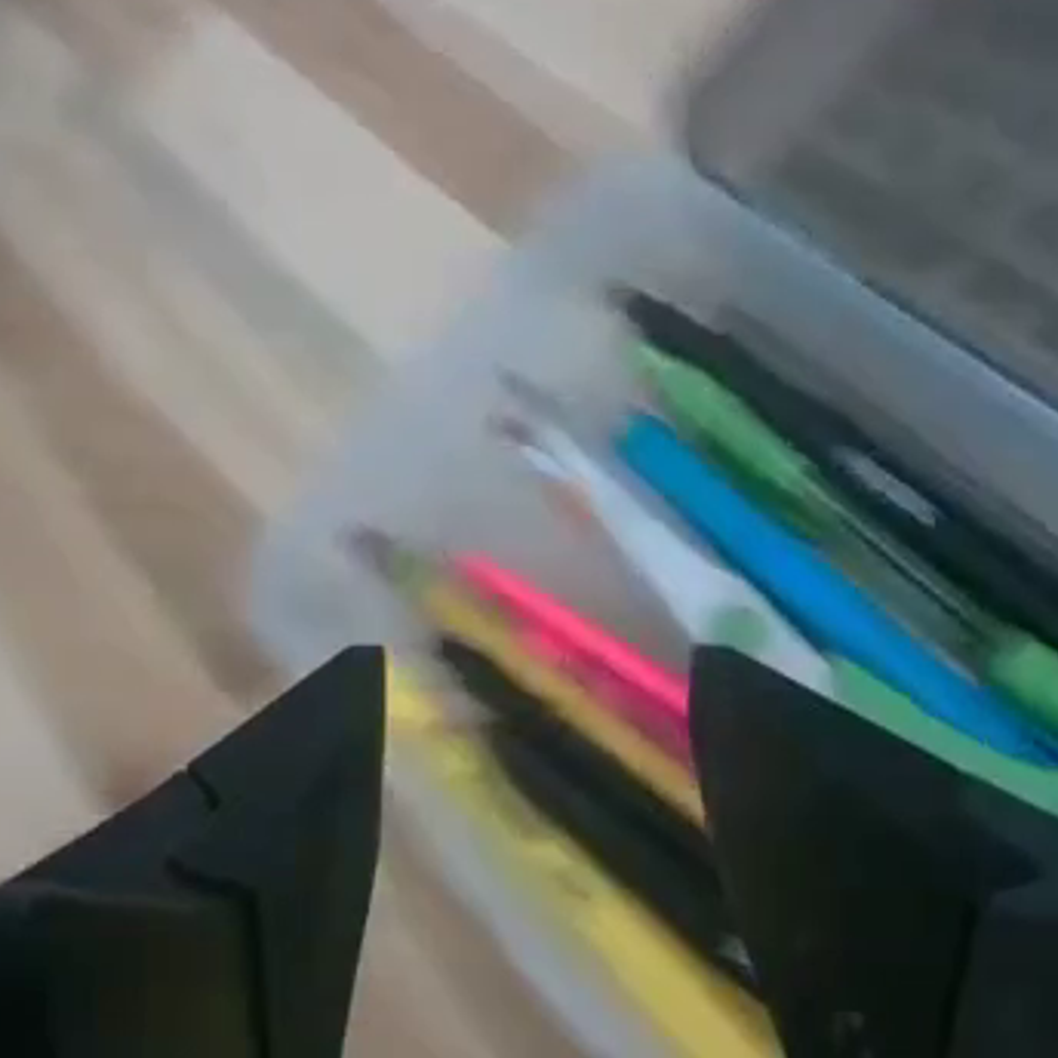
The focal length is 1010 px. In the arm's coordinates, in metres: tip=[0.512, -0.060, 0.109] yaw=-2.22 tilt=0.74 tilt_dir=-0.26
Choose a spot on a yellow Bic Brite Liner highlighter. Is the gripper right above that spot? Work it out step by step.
Yellow Bic Brite Liner highlighter: pixel (693, 1004)
Going straight down, the gripper lands at: (663, 754)
Offset right in the picture ≈ 0.003 m
Offset up in the picture ≈ -0.045 m
Picture right, in the arm's axes = (cos(yaw), sin(yaw)) = (cos(-2.22), sin(-2.22)) = (-0.605, -0.797)
Picture up, in the arm's axes = (-sin(yaw), cos(yaw)) = (0.797, -0.605)
Move = offset right · picture right + offset up · picture up = 0.003 · (-0.605, -0.797) + (-0.045) · (0.797, -0.605) = (-0.038, 0.025) m
Target = tip + move = (0.512, -0.060) + (-0.038, 0.025) = (0.474, -0.035) m
Length of the move = √((-0.038)² + 0.025²) = 0.045 m
Lined up (within 0.02 m)? 0.045 ≥ 0.02, so no
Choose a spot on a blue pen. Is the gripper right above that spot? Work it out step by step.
Blue pen: pixel (767, 552)
Going straight down, the gripper lands at: (663, 754)
Offset right in the picture ≈ 0.023 m
Offset up in the picture ≈ 0.040 m
Picture right, in the arm's axes = (cos(yaw), sin(yaw)) = (cos(-2.22), sin(-2.22)) = (-0.605, -0.797)
Picture up, in the arm's axes = (-sin(yaw), cos(yaw)) = (0.797, -0.605)
Move = offset right · picture right + offset up · picture up = 0.023 · (-0.605, -0.797) + 0.040 · (0.797, -0.605) = (0.018, -0.043) m
Target = tip + move = (0.512, -0.060) + (0.018, -0.043) = (0.530, -0.103) m
Length of the move = √(0.018² + (-0.043)²) = 0.047 m
Lined up (within 0.02 m)? 0.047 ≥ 0.02, so no
